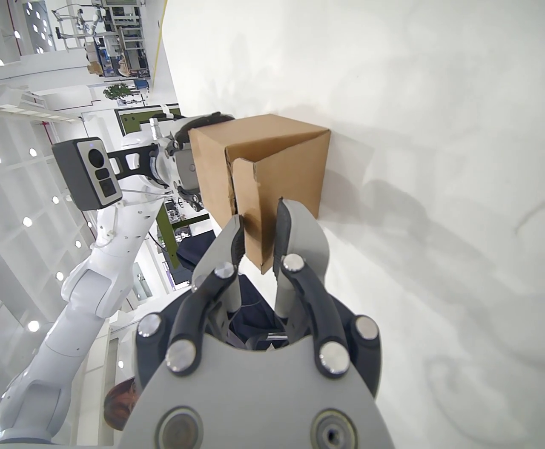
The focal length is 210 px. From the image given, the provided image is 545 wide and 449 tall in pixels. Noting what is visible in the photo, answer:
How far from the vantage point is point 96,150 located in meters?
0.20

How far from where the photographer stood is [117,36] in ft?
11.40

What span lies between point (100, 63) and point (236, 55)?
18.486 feet

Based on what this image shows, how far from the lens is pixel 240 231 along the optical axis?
11.1cm

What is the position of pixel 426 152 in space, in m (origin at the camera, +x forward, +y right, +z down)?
(0.092, 0.076, -0.028)

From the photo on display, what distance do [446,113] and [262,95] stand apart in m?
0.16

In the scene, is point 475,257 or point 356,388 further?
point 475,257

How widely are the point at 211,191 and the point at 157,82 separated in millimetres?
4723

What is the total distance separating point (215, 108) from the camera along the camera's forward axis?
0.31m

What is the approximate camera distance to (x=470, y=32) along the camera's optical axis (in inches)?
2.49

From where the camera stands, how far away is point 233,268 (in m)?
0.09

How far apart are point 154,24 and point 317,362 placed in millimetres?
4324

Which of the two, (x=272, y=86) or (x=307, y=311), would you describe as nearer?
(x=307, y=311)

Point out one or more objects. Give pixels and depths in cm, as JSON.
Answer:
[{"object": "table", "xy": [426, 126], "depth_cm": 8.8}]

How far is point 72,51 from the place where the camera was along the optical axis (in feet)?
11.84

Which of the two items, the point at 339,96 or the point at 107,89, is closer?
the point at 339,96

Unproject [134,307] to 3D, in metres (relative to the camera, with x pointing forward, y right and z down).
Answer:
(5.424, -3.738, 2.718)

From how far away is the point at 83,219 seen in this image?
5.60 metres
